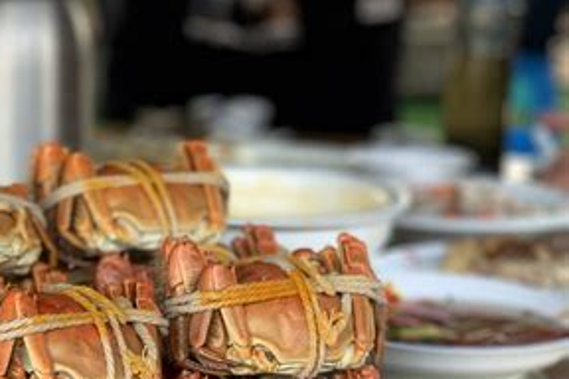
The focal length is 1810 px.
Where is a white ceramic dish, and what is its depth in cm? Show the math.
Location: (313, 204)
Edge pixels: (232, 198), (402, 212)
Size in pixels = √((402 − 232)² + (212 − 198)²) = 171 px
True size ≈ 12.8 cm
Distance from the camera = focal length × true size ÷ size in pixels = 1810 × 12.8 ÷ 171 = 135.5 cm
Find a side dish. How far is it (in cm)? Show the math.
Location: (475, 202)
Edge pixels: (413, 198), (556, 208)
Size in pixels = √((556 − 413)² + (208 − 198)²) = 143 px
True size ≈ 12.5 cm
Distance from the camera = focal length × true size ÷ size in pixels = 1810 × 12.5 ÷ 143 = 158.2 cm
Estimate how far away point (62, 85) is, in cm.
140.0
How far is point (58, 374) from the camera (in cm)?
79.6
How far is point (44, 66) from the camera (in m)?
1.39
